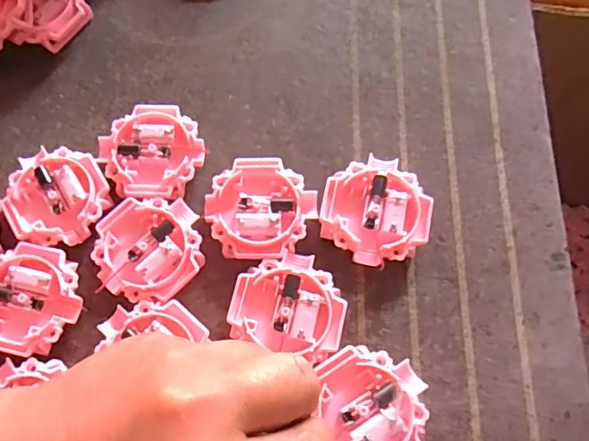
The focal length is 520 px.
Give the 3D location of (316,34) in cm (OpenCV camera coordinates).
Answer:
(1.2, -11.1, 31.6)

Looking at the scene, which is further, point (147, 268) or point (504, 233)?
point (504, 233)

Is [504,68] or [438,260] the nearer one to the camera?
[438,260]

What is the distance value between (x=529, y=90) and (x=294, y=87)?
130mm

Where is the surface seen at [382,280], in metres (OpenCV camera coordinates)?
(0.043, 0.030, 0.269)

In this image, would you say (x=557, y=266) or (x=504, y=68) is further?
(x=504, y=68)

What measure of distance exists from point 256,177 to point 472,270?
4.61 inches

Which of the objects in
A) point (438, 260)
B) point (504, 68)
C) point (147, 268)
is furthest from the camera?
point (504, 68)

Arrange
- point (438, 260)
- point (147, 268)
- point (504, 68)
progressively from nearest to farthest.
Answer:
point (147, 268), point (438, 260), point (504, 68)

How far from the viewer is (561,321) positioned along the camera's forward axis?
0.881 ft

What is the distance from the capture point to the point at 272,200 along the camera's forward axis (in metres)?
0.26

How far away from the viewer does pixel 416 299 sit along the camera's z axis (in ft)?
0.88

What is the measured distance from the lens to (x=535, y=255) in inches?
10.97

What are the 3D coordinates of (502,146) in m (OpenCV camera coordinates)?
(0.109, -0.040, 0.298)

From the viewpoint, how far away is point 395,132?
296 mm

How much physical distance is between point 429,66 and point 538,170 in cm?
8.2

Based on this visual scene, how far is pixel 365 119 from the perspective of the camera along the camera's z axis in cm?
29.7

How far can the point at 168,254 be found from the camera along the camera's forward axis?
0.25 m

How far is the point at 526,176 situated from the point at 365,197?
8.9 cm

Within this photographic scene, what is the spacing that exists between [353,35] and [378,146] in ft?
0.24

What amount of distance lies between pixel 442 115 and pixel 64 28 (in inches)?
8.73

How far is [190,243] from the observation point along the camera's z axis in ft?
0.83

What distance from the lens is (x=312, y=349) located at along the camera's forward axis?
241 mm
